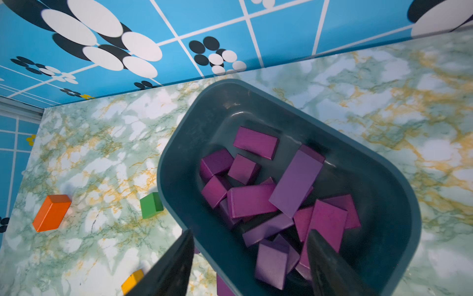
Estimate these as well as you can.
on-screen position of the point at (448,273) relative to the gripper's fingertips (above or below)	below
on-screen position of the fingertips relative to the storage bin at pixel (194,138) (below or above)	below
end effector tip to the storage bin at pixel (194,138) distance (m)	0.168
